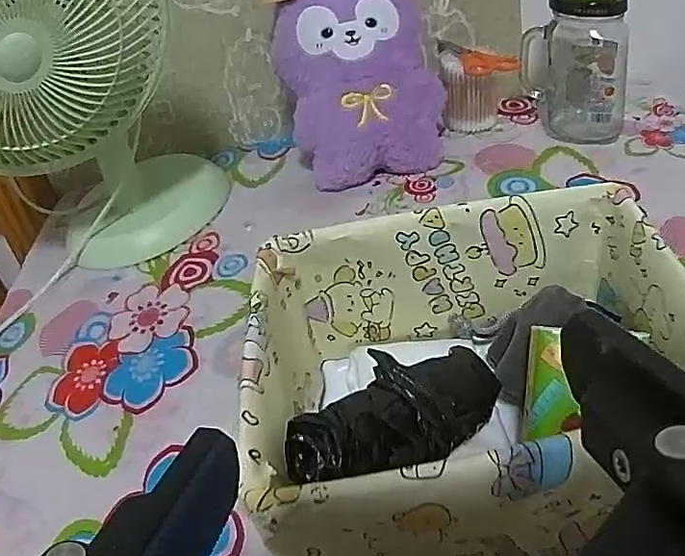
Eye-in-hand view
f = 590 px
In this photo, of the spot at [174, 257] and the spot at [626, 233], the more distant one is the spot at [174, 257].
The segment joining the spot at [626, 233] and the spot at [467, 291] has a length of 92 mm.
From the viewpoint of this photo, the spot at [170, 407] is 359 mm away.
